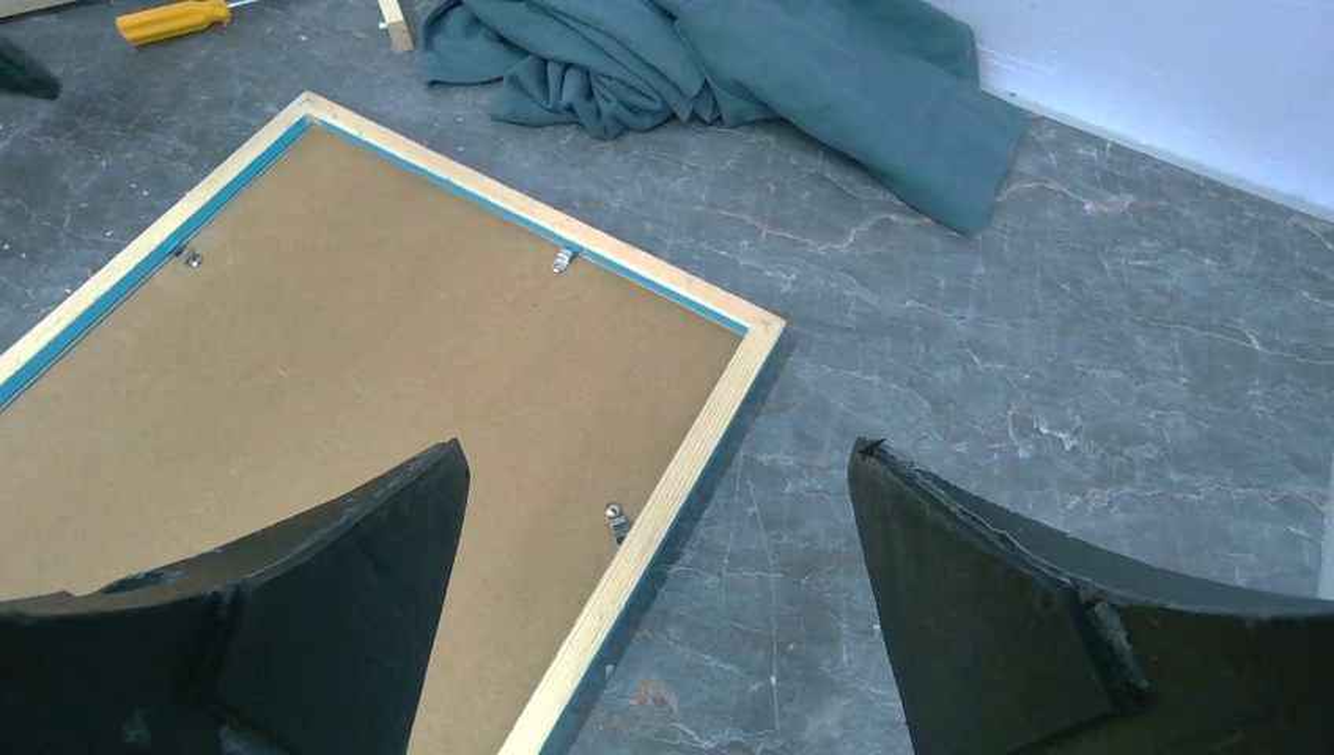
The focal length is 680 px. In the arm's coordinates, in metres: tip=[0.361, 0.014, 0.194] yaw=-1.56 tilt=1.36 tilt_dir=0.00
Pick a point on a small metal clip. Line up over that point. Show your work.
Small metal clip: pixel (619, 519)
Spot straight below the gripper: (644, 597)
Gap right in the picture ≈ -0.013 m
Gap up in the picture ≈ 0.033 m
Picture right, in the arm's axes = (cos(yaw), sin(yaw)) = (cos(-1.56), sin(-1.56)) = (0.011, -1.000)
Picture up, in the arm's axes = (-sin(yaw), cos(yaw)) = (1.000, 0.011)
Move = gap right × picture right + gap up × picture up = -0.013 × (0.011, -1.000) + 0.033 × (1.000, 0.011) = (0.033, 0.013) m
Target = tip + move = (0.361, 0.014) + (0.033, 0.013) = (0.394, 0.027) m
Distance to move = √(0.033² + 0.013²) = 0.035 m
Lined up before moving (within 0.02 m)? 0.035 ≥ 0.02, so no
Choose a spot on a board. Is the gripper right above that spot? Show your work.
Board: pixel (335, 321)
Spot straight below the gripper: (644, 597)
Gap right in the picture ≈ -0.168 m
Gap up in the picture ≈ 0.139 m
Picture right, in the arm's axes = (cos(yaw), sin(yaw)) = (cos(-1.56), sin(-1.56)) = (0.011, -1.000)
Picture up, in the arm's axes = (-sin(yaw), cos(yaw)) = (1.000, 0.011)
Move = gap right × picture right + gap up × picture up = -0.168 × (0.011, -1.000) + 0.139 × (1.000, 0.011) = (0.137, 0.170) m
Target = tip + move = (0.361, 0.014) + (0.137, 0.170) = (0.498, 0.184) m
Distance to move = √(0.137² + 0.170²) = 0.218 m
Lined up (within 0.02 m)? 0.218 ≥ 0.02, so no
